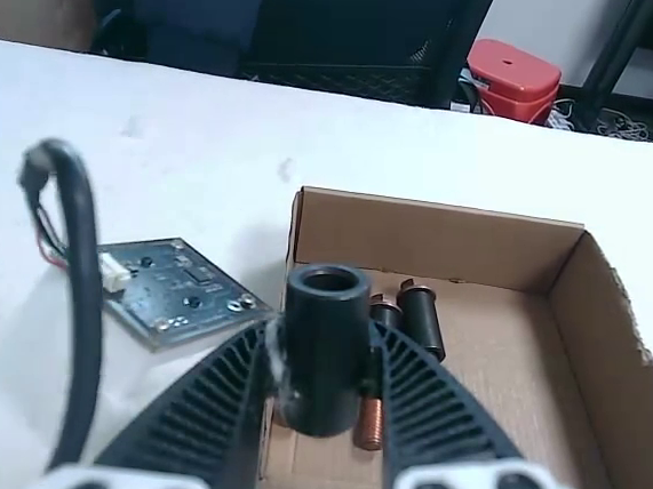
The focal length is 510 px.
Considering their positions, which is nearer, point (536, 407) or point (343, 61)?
point (536, 407)

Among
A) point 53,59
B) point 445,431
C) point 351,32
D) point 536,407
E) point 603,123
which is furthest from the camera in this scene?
point 603,123

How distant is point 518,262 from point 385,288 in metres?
0.077

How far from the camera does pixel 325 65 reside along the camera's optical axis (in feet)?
2.217

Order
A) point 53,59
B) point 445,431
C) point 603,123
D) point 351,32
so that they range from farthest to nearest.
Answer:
point 603,123, point 351,32, point 53,59, point 445,431

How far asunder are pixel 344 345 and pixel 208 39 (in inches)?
16.91

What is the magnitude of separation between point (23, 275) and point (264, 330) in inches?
7.73

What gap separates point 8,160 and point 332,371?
308 mm

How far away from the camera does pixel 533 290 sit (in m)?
0.304

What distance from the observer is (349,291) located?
0.380ft

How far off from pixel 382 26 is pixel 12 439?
22.67 inches

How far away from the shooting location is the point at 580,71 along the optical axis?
211.0cm

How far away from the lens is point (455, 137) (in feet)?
1.413

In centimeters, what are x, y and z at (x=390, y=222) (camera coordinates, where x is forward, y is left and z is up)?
(27.6, -3.4, 1.2)

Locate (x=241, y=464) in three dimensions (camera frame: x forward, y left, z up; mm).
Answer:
(96, 16, -41)

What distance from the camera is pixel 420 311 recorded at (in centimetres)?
25.8

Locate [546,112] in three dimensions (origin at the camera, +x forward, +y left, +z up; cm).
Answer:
(144.0, -61.7, 37.1)

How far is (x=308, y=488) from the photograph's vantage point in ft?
0.523

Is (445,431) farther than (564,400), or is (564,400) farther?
(564,400)

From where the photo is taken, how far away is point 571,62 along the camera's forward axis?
2.071 m

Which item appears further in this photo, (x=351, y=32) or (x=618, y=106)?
(x=618, y=106)

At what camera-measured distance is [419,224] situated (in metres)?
0.276
